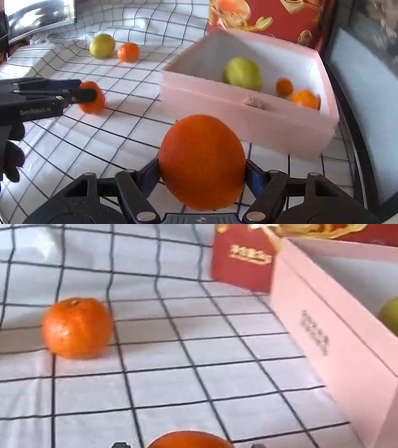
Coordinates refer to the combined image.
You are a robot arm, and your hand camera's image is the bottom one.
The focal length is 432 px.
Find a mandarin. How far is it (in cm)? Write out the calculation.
Position in the image: (77, 327)
Edge pixels: (41, 328), (113, 328)
Size in the image = 113 - 41 = 72 px
Real size ≈ 5.0 cm
Depth = focal length · real size / size in the image = 432 · 5.0 / 72 = 30.0 cm
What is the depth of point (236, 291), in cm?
42.6
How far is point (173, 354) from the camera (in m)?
0.311
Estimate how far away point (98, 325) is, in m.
0.282
